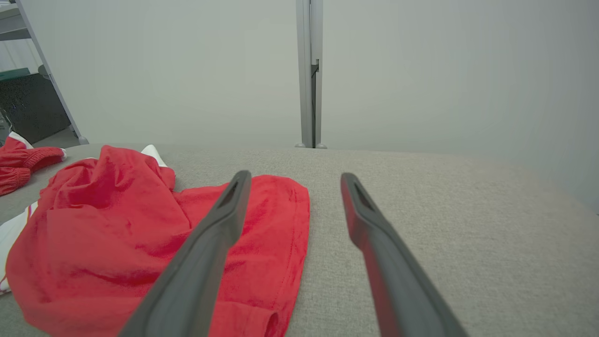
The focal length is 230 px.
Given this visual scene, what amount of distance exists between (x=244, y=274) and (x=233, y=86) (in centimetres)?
63.3

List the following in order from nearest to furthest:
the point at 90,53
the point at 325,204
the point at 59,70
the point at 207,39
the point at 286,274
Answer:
the point at 286,274
the point at 325,204
the point at 207,39
the point at 90,53
the point at 59,70

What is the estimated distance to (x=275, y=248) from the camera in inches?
8.82

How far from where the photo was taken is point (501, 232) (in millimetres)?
240

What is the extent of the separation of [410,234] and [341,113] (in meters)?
0.500

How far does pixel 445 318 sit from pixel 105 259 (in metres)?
0.251

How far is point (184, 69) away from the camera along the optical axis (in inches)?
28.08

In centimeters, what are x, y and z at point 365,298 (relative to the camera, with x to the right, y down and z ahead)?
(5.6, 11.0, 18.7)

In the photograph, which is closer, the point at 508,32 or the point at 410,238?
the point at 410,238

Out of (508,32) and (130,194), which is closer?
(130,194)

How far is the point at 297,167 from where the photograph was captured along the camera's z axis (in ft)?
1.237

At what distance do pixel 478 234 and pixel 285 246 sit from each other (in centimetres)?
20.8

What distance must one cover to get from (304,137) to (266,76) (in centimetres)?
21.7

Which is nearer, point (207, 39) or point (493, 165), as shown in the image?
point (493, 165)

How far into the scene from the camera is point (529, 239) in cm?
23.1

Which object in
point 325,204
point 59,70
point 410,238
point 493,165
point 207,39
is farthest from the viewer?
point 59,70

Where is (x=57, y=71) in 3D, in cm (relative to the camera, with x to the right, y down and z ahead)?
(-90.6, -35.5, 81.6)

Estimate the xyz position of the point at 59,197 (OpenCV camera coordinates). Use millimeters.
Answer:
(-277, 37, 254)

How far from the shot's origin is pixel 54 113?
1.674 metres

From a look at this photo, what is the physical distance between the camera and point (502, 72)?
546 mm

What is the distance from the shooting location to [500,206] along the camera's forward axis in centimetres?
27.9

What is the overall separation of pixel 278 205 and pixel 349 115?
0.488 m

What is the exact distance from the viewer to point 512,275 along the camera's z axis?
0.644 feet
